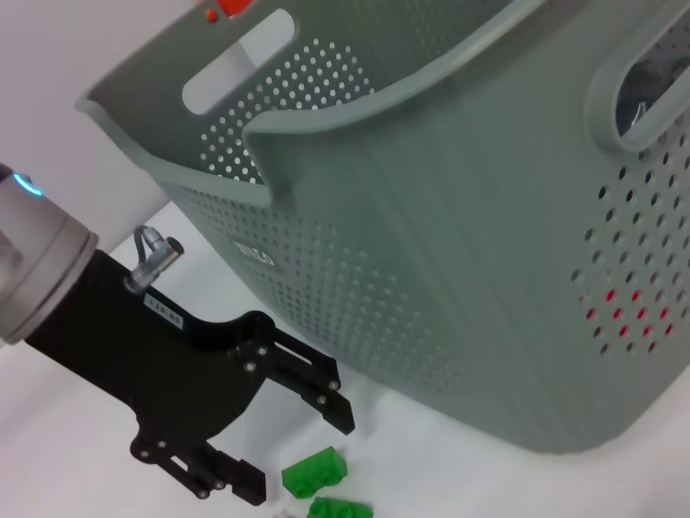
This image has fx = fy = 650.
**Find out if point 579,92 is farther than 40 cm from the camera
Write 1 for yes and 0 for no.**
0

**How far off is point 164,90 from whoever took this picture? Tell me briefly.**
The z-distance from the camera to point 164,90 is 46.9 cm.

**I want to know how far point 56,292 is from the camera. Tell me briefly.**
The z-distance from the camera to point 56,292 is 26.0 cm.

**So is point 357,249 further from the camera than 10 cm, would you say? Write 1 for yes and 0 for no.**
1

